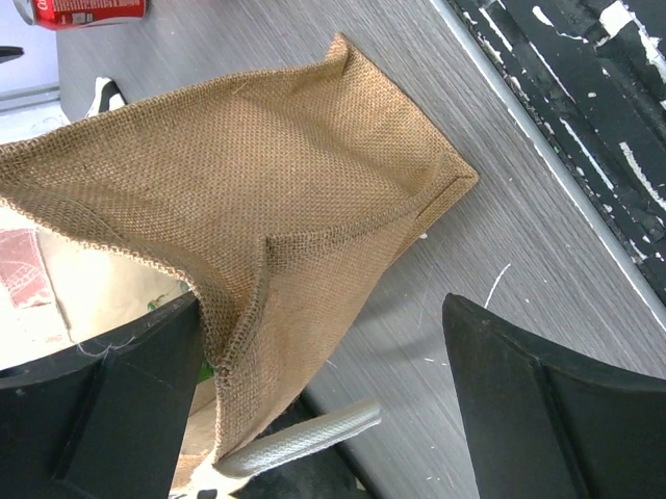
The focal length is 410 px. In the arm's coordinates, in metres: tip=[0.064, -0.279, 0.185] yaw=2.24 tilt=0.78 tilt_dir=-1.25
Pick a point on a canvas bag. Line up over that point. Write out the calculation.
Canvas bag: at (272, 189)
Spot straight below the gripper: (520, 156)
Offset right in the picture ≈ -0.078 m
Offset up in the picture ≈ 0.000 m
Picture right, in the arm's axes = (cos(yaw), sin(yaw)) = (cos(2.24), sin(2.24)) = (-0.620, 0.784)
Picture up, in the arm's axes = (-sin(yaw), cos(yaw)) = (-0.784, -0.620)
Move = offset right * picture right + offset up * picture up = -0.078 * (-0.620, 0.784) + 0.000 * (-0.784, -0.620) = (0.048, -0.061) m
Goal = tip + move = (0.064, -0.279) + (0.048, -0.061) = (0.112, -0.340) m
Length of the move = sqrt(0.048^2 + (-0.061)^2) = 0.078 m
Already lined up (within 0.02 m)? 0.078 >= 0.02, so no
